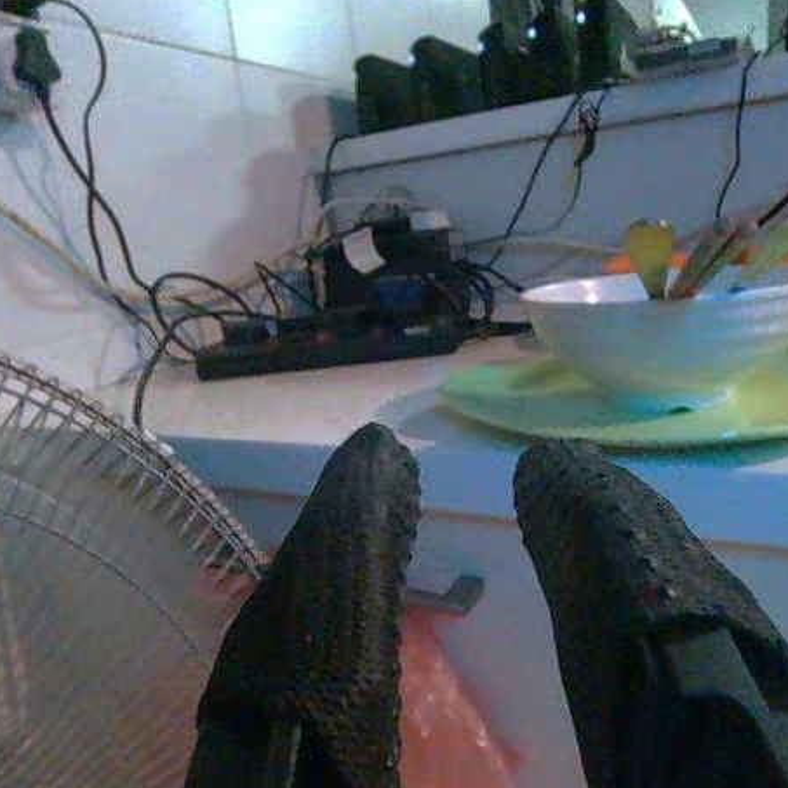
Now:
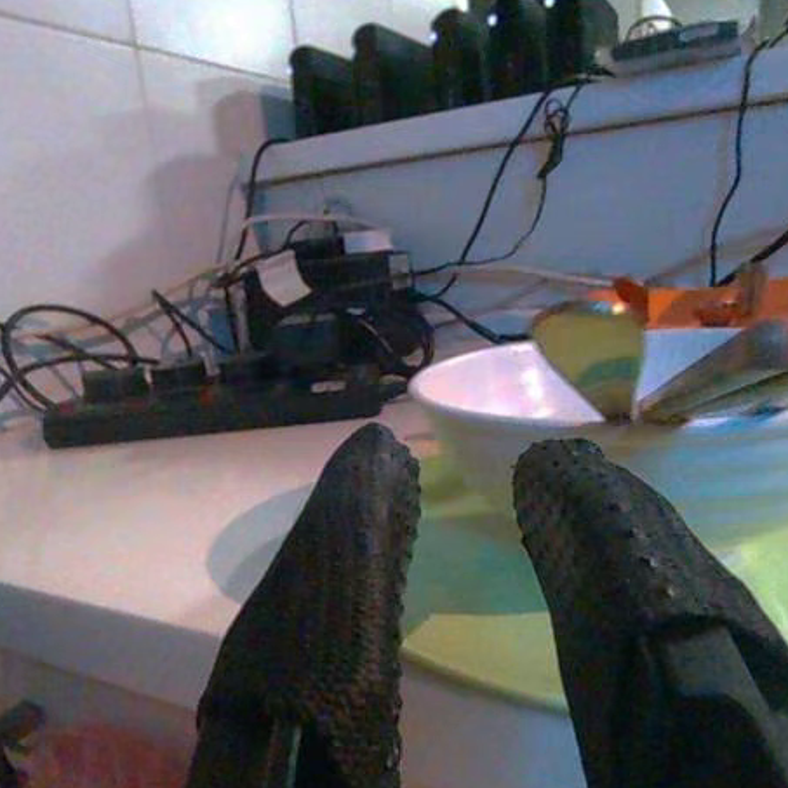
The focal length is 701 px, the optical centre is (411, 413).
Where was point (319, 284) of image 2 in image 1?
[391, 256]
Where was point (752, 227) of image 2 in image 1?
[748, 203]
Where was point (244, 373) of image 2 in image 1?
[348, 321]
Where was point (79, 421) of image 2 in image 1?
[224, 359]
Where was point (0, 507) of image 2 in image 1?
[196, 410]
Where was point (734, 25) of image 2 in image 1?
[733, 42]
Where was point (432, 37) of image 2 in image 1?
[479, 47]
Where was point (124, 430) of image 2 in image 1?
[258, 365]
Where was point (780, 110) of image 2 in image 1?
[771, 107]
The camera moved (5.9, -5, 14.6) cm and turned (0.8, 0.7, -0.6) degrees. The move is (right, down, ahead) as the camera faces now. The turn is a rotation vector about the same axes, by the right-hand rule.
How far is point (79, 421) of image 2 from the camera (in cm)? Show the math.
In image 1: (224, 359)
Lens distortion: small
Without the rotation = (224, 359) rotated by (-0.8, -0.7, 0.6) degrees = (216, 367)
Disparity in x = 216 - 79 = 137 px
Pixels from centre = 216 - 411 = -195 px
Depth = (focal length * move right - pixels from centre * move ahead) / disparity = (701 * 5.9 - (-195) * 14.6) / 137 = (4135.9 - (-2847)) / 137 = 6982.9 / 137 = 51.0 cm
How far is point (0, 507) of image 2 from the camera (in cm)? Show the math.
In image 1: (196, 410)
Lens distortion: small
Without the rotation = (196, 410) rotated by (-0.8, -0.7, 0.6) degrees = (187, 417)
Disparity in x = 187 - 0 = 187 px
Pixels from centre = 187 - 411 = -224 px
Depth = (focal length * move right - pixels from centre * move ahead) / disparity = (701 * 5.9 - (-224) * 14.6) / 187 = (4135.9 - (-3270.4)) / 187 = 7406.3 / 187 = 39.6 cm
